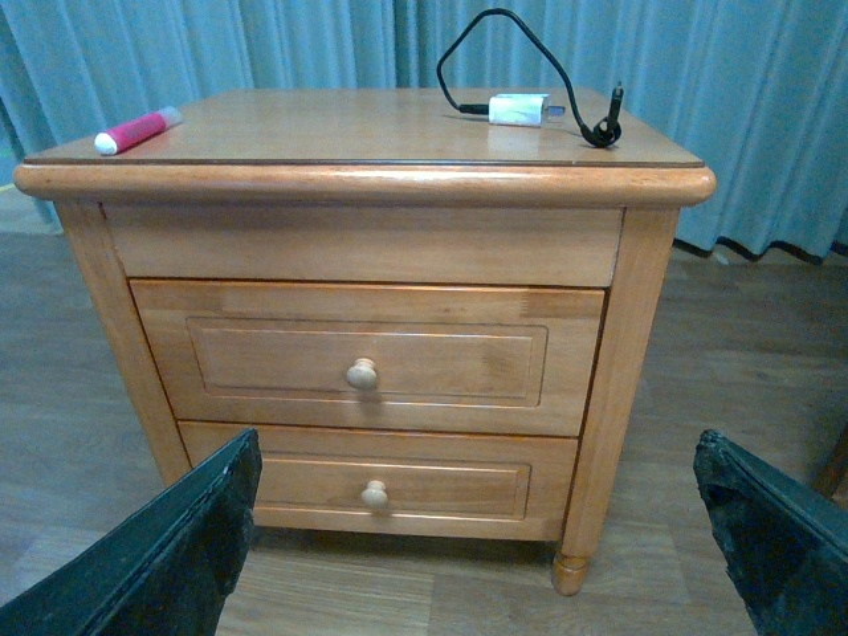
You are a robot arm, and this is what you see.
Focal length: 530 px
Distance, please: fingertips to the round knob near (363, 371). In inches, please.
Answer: Around 12.9 in, I'd say.
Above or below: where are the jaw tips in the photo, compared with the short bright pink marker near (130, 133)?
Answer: The jaw tips appear below the short bright pink marker near (130, 133) in the photo.
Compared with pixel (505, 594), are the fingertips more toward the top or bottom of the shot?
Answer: The fingertips are nearer the top of the shot than pixel (505, 594).
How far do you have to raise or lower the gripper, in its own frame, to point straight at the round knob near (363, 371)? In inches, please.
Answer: The gripper should go 6.9 in down.
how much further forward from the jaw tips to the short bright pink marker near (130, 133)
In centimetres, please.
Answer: 33.9 cm along the approach axis.
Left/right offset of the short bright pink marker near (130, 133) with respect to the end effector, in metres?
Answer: 0.232 m left.
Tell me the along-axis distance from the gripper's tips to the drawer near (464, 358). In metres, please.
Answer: About 0.283 m along the axis.
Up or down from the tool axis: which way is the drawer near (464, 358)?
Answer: The gripper should go down.
